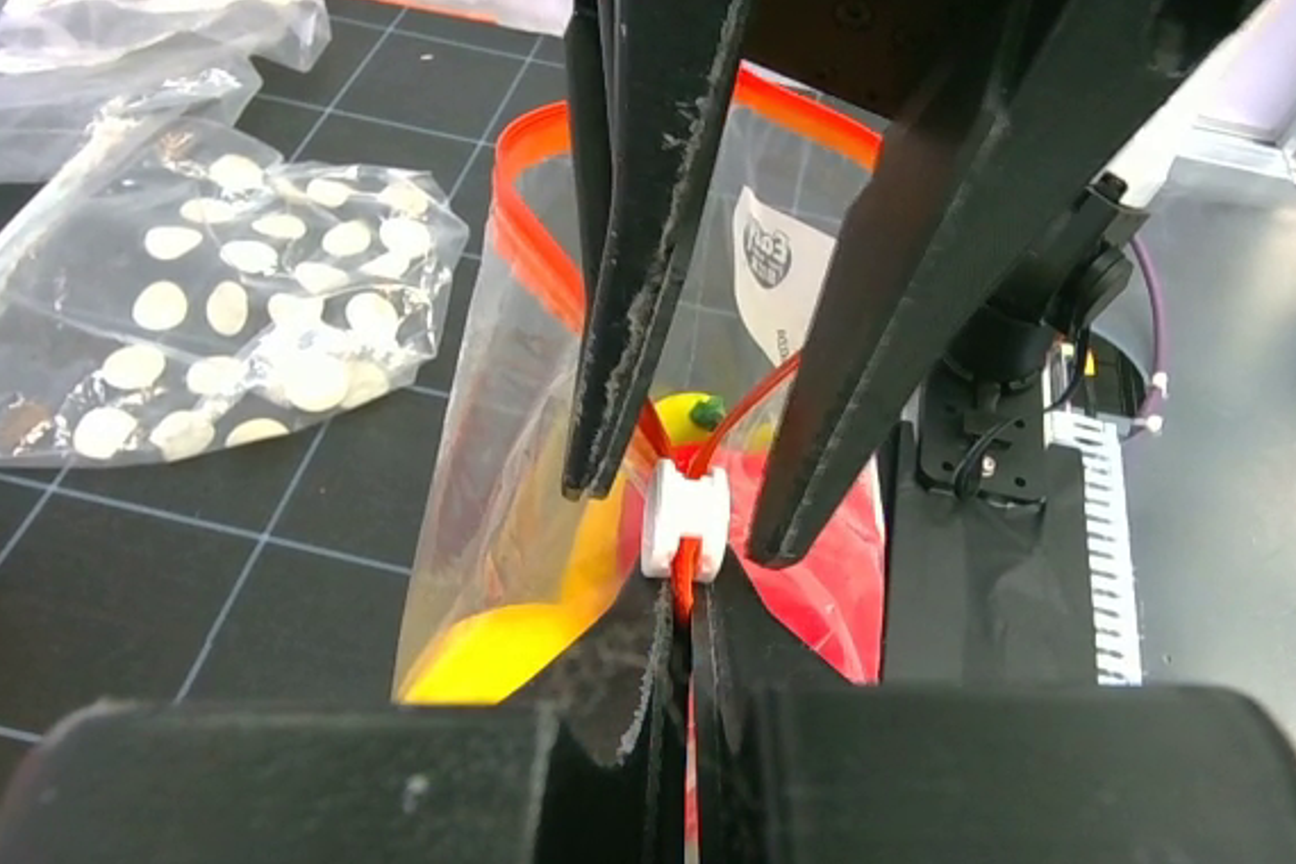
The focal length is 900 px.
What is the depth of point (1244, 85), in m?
0.679
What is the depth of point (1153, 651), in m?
0.442
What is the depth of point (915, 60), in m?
0.118
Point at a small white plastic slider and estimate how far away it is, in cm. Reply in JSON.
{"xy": [687, 521], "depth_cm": 12.0}
